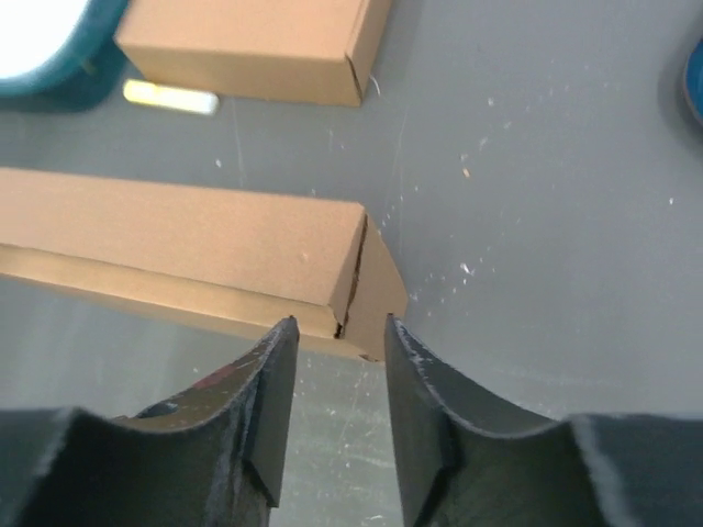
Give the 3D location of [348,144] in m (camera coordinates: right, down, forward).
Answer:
(-0.003, -0.120, 0.422)

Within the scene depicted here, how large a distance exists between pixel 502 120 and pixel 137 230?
32.5 centimetres

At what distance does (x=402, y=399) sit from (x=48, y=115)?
60.6 centimetres

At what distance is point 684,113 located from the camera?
361mm

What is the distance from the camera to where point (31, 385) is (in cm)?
42.3

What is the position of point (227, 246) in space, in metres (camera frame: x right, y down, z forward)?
(-0.059, -0.010, 0.207)

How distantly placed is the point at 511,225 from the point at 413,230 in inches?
3.26

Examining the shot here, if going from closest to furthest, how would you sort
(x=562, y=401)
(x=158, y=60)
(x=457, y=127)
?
(x=562, y=401)
(x=457, y=127)
(x=158, y=60)

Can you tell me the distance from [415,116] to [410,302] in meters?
0.182

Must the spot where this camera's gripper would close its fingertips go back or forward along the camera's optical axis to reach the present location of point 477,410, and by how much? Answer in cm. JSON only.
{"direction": "back", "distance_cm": 7.5}

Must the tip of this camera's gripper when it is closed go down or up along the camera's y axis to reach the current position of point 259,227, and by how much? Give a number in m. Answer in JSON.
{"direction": "up", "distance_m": 0.039}

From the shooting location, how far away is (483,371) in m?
0.339

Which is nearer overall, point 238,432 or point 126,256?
point 238,432

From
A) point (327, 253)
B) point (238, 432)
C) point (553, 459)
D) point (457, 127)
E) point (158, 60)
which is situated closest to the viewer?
point (553, 459)

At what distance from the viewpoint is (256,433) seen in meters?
0.080

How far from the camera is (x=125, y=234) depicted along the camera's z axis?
0.220 metres

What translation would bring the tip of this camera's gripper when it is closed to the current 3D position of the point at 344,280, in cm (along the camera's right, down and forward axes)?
(0.0, -1.4, 4.9)

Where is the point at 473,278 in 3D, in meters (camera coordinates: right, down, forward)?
(0.103, 0.009, 0.360)

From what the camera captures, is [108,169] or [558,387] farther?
[108,169]

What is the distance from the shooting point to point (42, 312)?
445 mm

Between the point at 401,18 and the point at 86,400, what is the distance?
498 millimetres

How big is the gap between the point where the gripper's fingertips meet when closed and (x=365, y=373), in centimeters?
22.1

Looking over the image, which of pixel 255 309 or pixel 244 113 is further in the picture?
pixel 244 113

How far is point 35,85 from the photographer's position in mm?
427

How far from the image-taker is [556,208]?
0.361m

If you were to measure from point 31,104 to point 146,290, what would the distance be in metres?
0.451

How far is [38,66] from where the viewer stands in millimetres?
432
